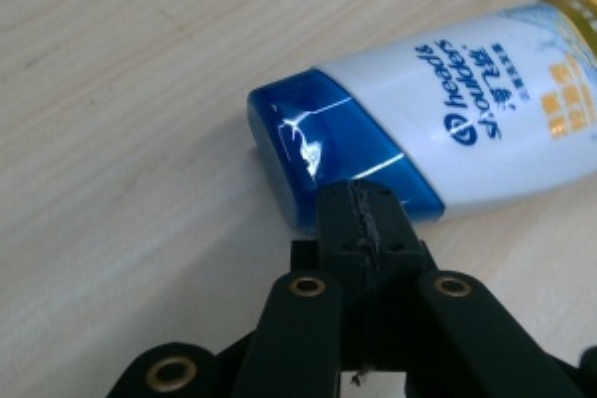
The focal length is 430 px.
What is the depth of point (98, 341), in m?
0.12
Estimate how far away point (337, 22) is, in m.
0.17
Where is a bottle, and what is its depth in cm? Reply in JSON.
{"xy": [470, 114], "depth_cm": 12.3}
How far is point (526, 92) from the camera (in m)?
0.12
